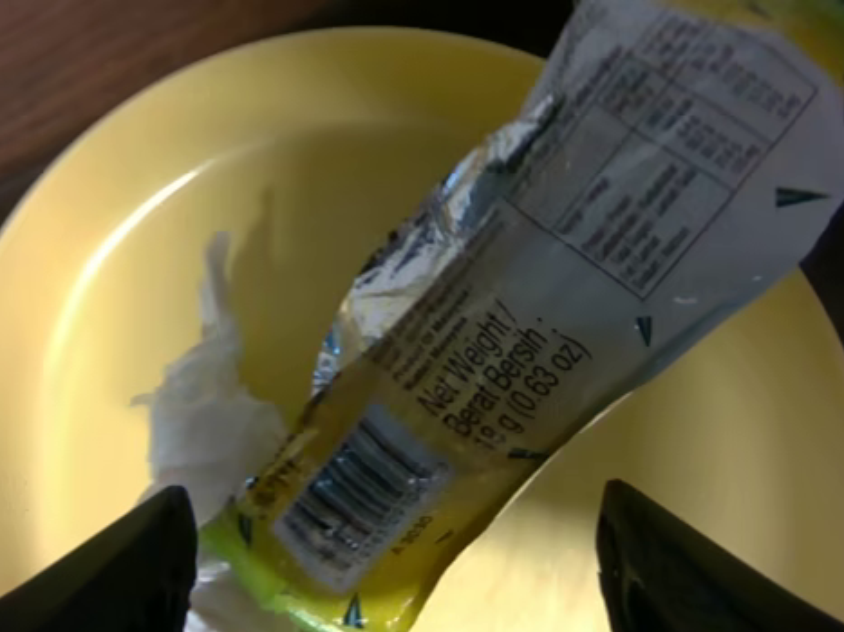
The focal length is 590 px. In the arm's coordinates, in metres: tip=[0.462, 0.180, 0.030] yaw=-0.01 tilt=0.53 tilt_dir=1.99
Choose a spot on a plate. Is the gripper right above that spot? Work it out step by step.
Plate: at (288, 145)
Going straight down, the gripper lands at: (383, 537)
Gap right in the picture: about -0.028 m
Gap up in the picture: about 0.075 m
Picture right, in the arm's axes = (cos(yaw), sin(yaw)) = (cos(-0.01), sin(-0.01)) = (1.000, -0.010)
Picture up, in the arm's axes = (-sin(yaw), cos(yaw)) = (0.010, 1.000)
Move = gap right * picture right + gap up * picture up = -0.028 * (1.000, -0.010) + 0.075 * (0.010, 1.000) = (-0.027, 0.075) m
New position = tip + move = (0.462, 0.180) + (-0.027, 0.075) = (0.435, 0.255) m
Length of the move = sqrt((-0.027)^2 + 0.075^2) = 0.080 m
Lined up (within 0.02 m)? 0.080 >= 0.02, so no
